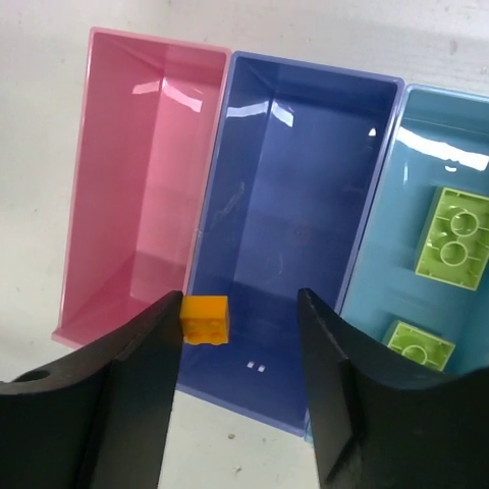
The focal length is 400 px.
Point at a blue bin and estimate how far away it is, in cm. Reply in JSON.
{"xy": [306, 127], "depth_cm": 23.8}
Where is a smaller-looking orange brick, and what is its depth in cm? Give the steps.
Location: (204, 313)
Endpoints: (180, 320), (228, 320)
Apparent size = 228 − 180 = 48 px
Actual size ≈ 1.6 cm
Depth = focal length × actual size / apparent size = 400 × 1.6 / 48 = 13.3 cm
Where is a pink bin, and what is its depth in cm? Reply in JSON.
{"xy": [154, 91], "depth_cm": 25.3}
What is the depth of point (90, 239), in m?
0.232
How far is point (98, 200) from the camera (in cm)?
22.9
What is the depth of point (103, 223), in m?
0.240
